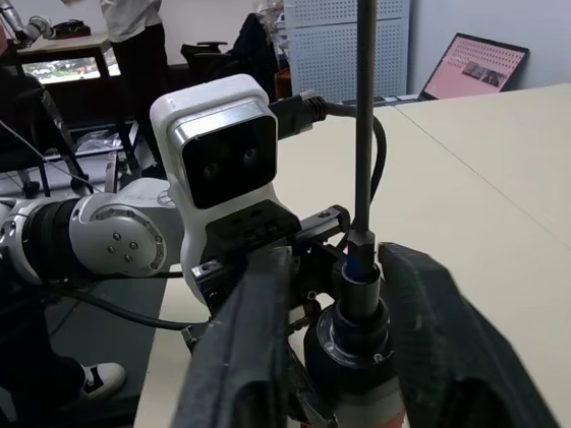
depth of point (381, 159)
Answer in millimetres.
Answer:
about 218mm
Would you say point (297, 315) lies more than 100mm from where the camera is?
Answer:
yes
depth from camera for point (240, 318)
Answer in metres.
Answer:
about 0.069m
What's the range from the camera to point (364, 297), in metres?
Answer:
about 0.118m
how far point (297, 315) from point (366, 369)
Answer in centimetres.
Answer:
about 6.0cm
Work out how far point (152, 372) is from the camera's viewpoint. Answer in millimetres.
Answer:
about 302mm
